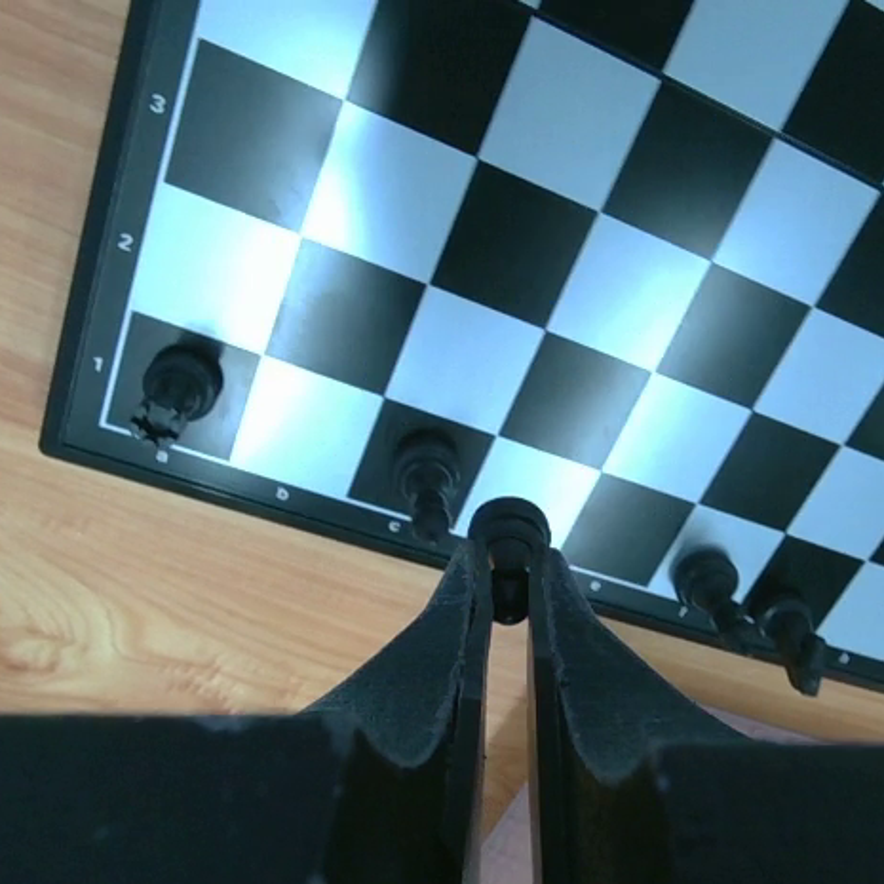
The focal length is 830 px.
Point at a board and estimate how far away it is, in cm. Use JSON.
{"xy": [763, 257], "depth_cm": 20.6}
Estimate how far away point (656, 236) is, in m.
0.201
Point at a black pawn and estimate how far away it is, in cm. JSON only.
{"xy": [428, 455], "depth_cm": 21.4}
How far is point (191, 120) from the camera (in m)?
0.177
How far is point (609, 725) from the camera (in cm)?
7.3
